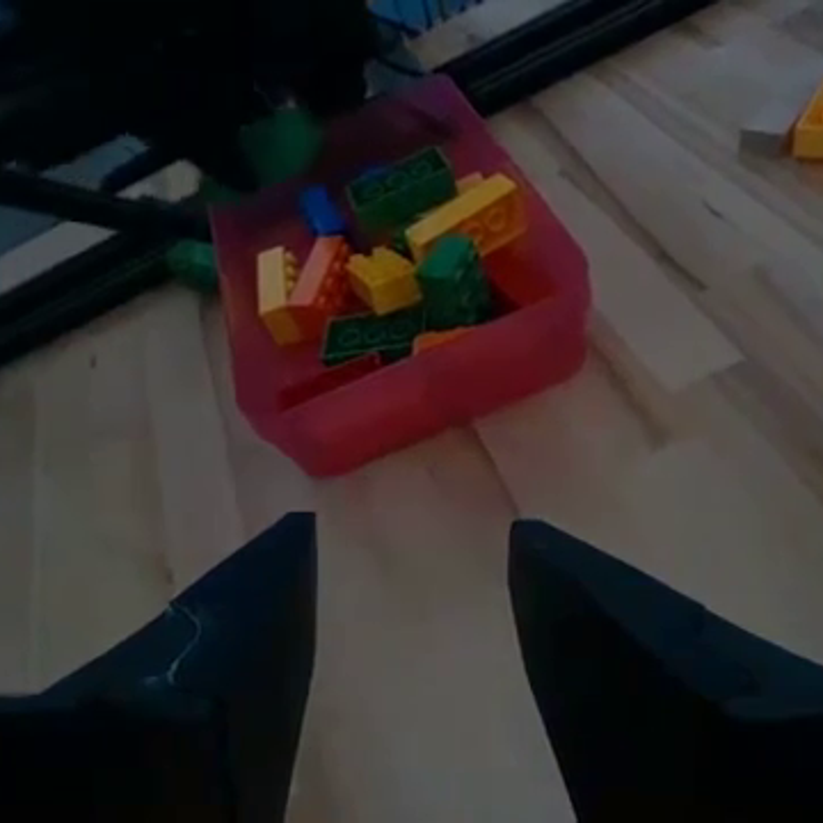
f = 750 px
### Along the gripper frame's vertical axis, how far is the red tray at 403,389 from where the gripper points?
Down by 6.4 centimeters

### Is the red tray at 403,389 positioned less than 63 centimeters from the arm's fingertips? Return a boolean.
True

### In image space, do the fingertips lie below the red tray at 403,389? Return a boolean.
True

